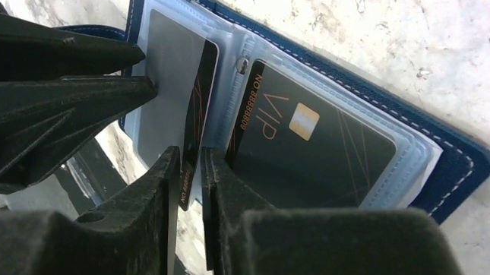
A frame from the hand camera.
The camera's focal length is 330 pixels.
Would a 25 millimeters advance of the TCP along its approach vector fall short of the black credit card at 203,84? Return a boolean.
false
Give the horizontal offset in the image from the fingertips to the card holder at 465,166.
0.073 meters to the right
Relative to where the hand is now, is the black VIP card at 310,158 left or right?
right
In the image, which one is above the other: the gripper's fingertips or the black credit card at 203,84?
the black credit card at 203,84
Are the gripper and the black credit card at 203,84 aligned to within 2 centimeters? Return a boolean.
false
